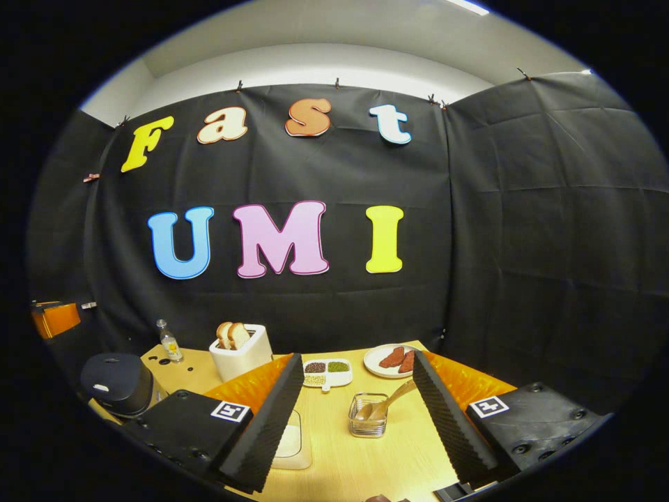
Query: Who's closer to the camera, the spoon at (389, 401) or the point at (205, 337)?
Result: The spoon at (389, 401)
Query: What is the direct line distance between the spoon at (389, 401) and the point at (265, 149)?
Result: About 103.4 centimetres
Query: Can you tell how far the point at (323, 368) is from the camera?
Result: About 63.1 centimetres
Query: Hey, which is nearer the camera, the point at (394, 118) or the point at (369, 417)?
Result: The point at (369, 417)
Query: what depth is the point at (408, 252) at
Result: About 96.2 centimetres
Query: How far does the point at (265, 149) lie from the point of view of this shot?
Result: About 83.0 centimetres
Query: Is the point at (330, 188) more distant from the camera than 40 centimetres?
Result: Yes
